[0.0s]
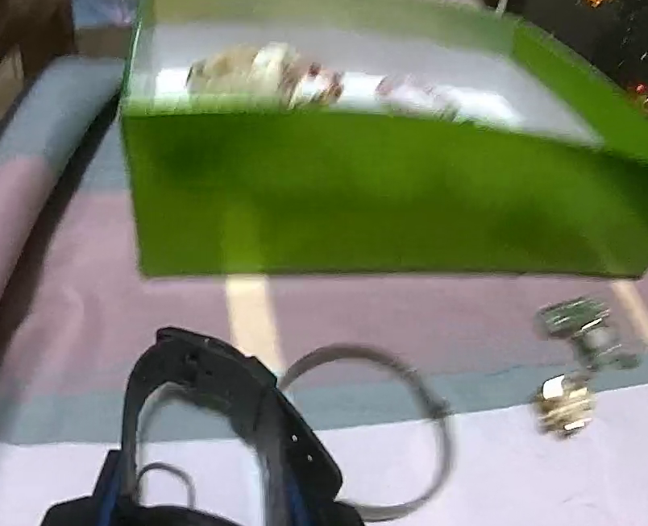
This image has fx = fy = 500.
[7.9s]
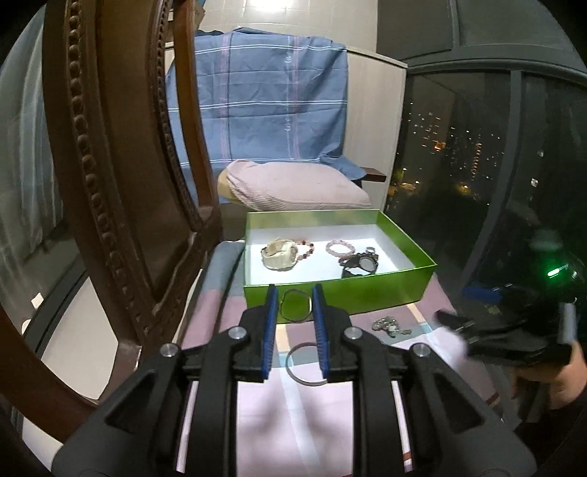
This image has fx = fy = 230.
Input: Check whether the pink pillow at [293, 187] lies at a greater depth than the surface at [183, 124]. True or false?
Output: True.
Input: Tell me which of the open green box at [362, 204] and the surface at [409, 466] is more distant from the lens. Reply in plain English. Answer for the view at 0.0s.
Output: The open green box at [362, 204], it's more distant.
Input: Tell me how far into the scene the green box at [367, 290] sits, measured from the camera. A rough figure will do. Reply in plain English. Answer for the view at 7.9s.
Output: The green box at [367, 290] sits about 0.28 m away.
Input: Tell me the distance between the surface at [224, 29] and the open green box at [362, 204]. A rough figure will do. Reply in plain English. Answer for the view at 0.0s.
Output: 0.20 m or so.
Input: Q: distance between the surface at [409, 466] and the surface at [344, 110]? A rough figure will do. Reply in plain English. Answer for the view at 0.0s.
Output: About 0.11 m, straight-line.
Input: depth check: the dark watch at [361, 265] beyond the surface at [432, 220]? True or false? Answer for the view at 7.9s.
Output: False.
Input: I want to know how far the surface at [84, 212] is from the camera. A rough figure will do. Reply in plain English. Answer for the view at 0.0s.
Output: It's about 0.19 m away.
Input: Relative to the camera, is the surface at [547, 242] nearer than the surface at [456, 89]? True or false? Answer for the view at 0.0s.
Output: True.
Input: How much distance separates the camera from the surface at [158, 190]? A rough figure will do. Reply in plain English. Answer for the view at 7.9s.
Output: It's 0.20 m away.
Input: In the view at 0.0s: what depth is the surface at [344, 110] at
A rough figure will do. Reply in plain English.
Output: 0.15 m or so.
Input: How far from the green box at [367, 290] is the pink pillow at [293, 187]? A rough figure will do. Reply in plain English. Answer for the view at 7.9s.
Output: About 0.33 m apart.
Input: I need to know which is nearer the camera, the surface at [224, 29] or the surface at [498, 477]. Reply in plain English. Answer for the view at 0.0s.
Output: The surface at [498, 477], by the look of it.
